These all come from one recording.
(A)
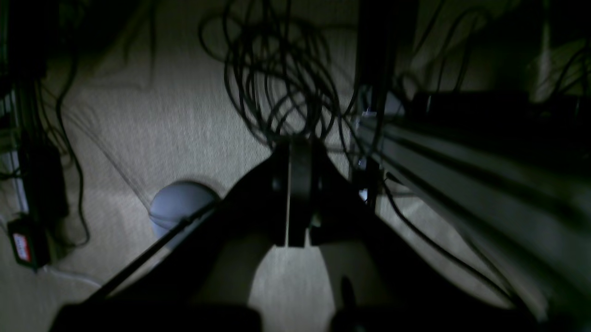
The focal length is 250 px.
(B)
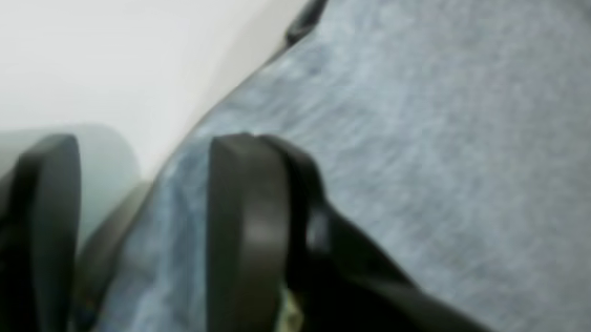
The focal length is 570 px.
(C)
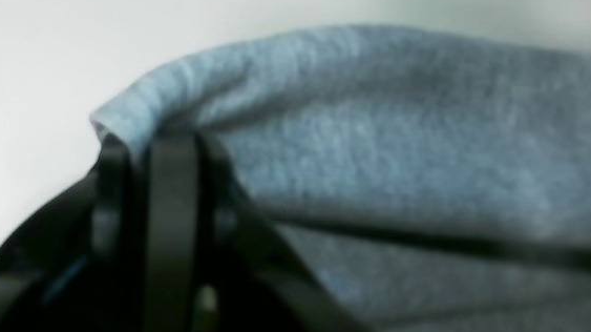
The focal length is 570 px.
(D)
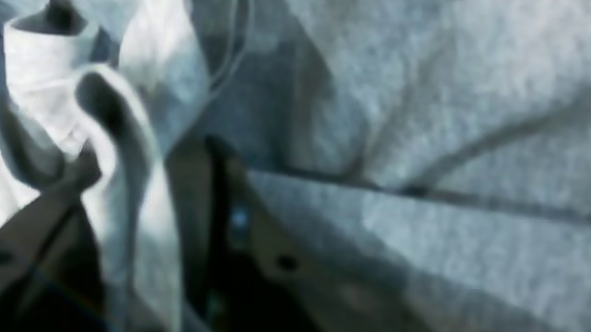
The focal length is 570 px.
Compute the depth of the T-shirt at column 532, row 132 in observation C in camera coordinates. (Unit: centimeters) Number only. 19.9
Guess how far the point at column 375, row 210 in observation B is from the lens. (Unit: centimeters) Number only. 18.5
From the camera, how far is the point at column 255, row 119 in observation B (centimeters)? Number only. 15.9
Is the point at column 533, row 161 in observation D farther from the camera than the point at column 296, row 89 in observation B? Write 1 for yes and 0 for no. 0
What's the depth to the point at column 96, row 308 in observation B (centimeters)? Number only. 13.3
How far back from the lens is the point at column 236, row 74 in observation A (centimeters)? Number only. 34.9
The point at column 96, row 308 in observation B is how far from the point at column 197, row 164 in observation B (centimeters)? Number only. 4.5
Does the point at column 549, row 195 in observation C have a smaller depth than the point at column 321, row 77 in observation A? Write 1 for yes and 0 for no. 1
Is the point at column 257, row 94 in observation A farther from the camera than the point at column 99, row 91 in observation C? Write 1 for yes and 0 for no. 1
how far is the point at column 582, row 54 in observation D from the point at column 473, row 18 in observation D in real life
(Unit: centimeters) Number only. 2.3
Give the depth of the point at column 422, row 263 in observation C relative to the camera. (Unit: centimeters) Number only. 18.7
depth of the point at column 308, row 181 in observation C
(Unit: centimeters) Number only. 17.4
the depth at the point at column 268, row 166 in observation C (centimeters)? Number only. 17.0
